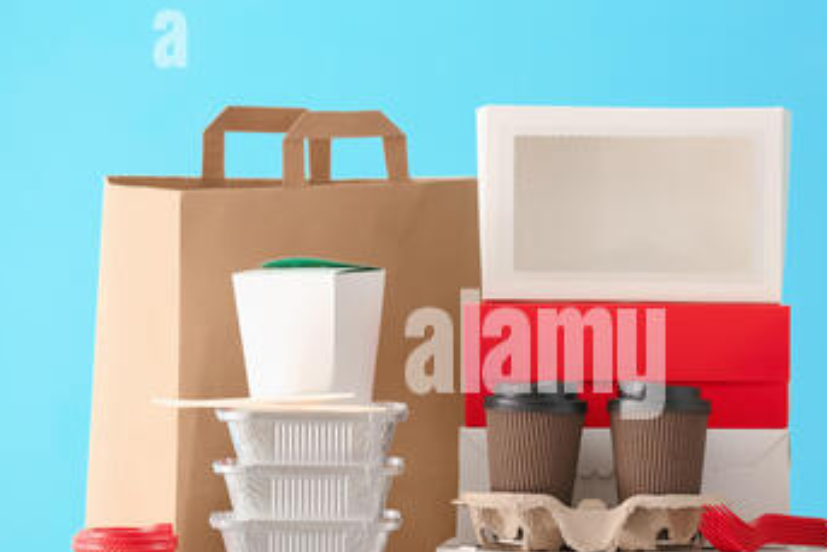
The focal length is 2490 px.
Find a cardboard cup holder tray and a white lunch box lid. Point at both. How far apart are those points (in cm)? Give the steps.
Cardboard cup holder tray: at (582, 521), depth ≈ 191.8 cm
White lunch box lid: at (632, 203), depth ≈ 214.1 cm
Difference across the image ≈ 26.5 cm
Depth difference = 214.1 - 191.8 = 22.3 cm
Straight-line distance = √(difference across the image² + depth difference²) = √(26.5² + 22.3²) = 34.6 cm
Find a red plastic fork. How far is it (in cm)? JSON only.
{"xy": [763, 531], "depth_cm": 197.2}
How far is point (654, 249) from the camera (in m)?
2.131
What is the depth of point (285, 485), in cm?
193.0
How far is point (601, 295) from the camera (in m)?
2.097
